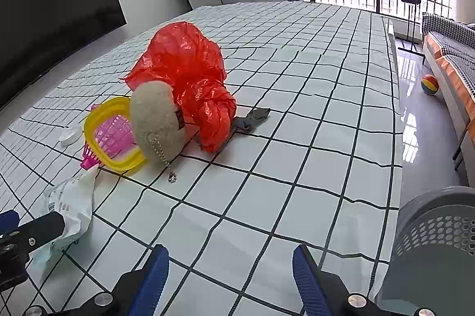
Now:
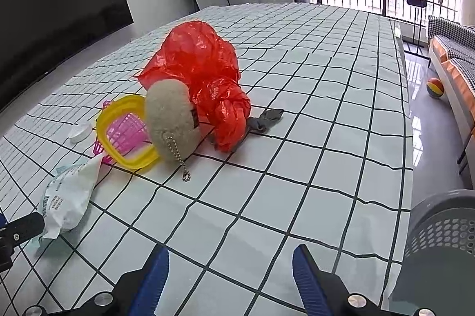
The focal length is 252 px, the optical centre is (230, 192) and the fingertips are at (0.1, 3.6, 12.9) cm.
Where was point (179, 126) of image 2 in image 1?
[164, 128]
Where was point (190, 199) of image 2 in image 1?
[176, 200]
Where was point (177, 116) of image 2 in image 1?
[163, 117]
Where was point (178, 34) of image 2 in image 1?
[163, 36]
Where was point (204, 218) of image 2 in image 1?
[190, 219]
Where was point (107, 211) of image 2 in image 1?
[95, 214]
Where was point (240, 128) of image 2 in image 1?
[224, 128]
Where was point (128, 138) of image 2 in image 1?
[117, 140]
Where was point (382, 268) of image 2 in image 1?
[368, 268]
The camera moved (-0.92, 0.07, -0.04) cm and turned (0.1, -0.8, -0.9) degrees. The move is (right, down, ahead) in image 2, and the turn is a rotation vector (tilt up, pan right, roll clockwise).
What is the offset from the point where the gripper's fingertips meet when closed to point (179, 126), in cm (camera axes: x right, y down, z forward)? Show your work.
Same point in image 1: (164, 128)
Lens distortion: too large to triangulate
Estimated depth ≈ 19.6 cm
Right of the camera ≈ -4.1 cm
Down from the camera ≈ -5.4 cm
Offset = (right, down, depth) - fingertips = (-4.1, -5.4, 19.6) - (0.1, 3.6, 12.9) = (-4.2, -9.0, 6.7) cm
Between the fingers? no
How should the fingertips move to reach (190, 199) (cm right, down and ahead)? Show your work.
Same point in image 1: (176, 200)
Lens distortion: too large to triangulate
Estimated depth ≈ 20.4 cm
Right of the camera = (x - centre x) × depth / focal length = (190 - 230) × 20.4 / 252 = -3.2 cm
Down from the camera = (y - centre y) × depth / focal length = (199 - 192) × 20.4 / 252 = 0.6 cm
Offset = (right, down, depth) - fingertips = (-3.2, 0.6, 20.4) - (0.1, 3.6, 12.9) = (-3.3, -3.0, 7.5) cm
Between the fingers? no
